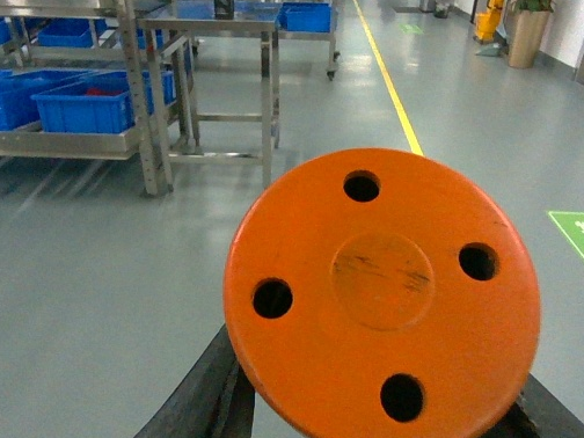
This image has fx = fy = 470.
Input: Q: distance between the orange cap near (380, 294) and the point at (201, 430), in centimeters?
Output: approximately 3.1 centimeters
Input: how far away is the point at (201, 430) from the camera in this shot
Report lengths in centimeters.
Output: approximately 6.5 centimeters
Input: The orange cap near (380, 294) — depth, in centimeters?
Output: approximately 6.6 centimeters
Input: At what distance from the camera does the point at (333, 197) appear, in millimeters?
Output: approximately 68 millimeters
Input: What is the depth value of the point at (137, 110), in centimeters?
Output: approximately 193.8 centimeters
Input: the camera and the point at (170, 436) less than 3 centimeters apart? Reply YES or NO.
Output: NO
